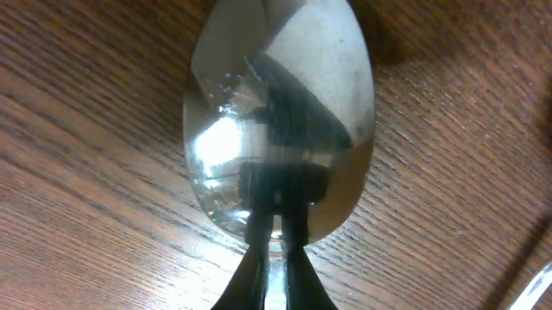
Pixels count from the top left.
The point at (176, 276) or the point at (43, 155): which one is farther away from the camera? -> The point at (176, 276).
Please tell me the depth of the point at (294, 246) as seen from the camera. I need it in cm. -> Approximately 8.5 centimeters.
What is the depth value of the point at (167, 216)? I need it in cm. -> Approximately 9.0 centimeters.
So how far away from us is the point at (379, 294) in this picture? I need it in cm. -> Approximately 10.8 centimeters.
Estimate how far from the lens the point at (354, 159) is. I need it in cm. -> Approximately 7.5 centimeters.
